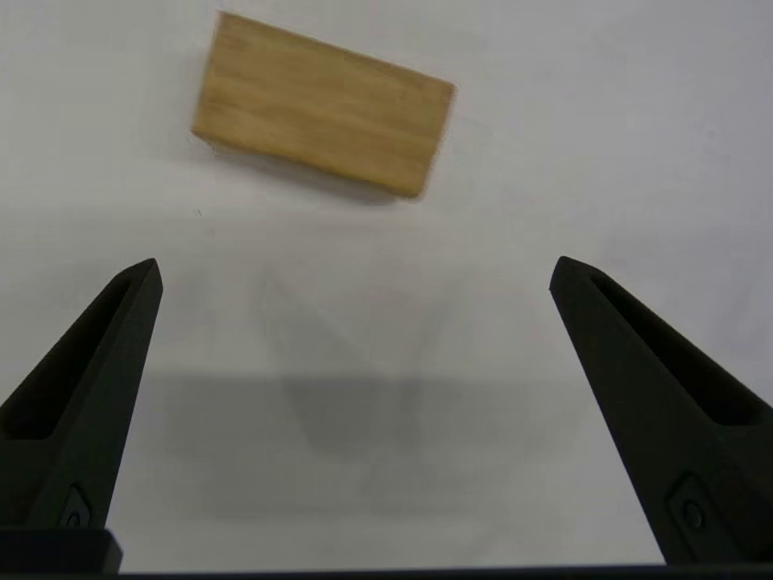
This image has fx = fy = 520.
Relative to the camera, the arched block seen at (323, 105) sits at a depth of 12.5 centimeters.
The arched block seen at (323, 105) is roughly 2.9 centimeters across.
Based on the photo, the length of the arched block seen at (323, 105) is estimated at 5.9 centimeters.
